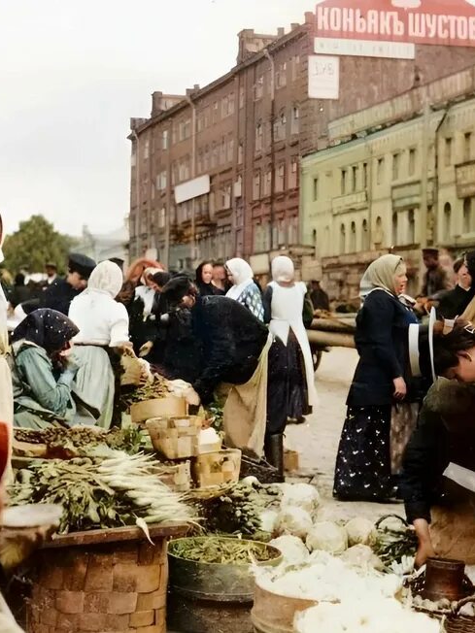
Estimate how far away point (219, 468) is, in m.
5.33
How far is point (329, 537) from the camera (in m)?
4.64
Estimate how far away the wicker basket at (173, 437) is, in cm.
506.6
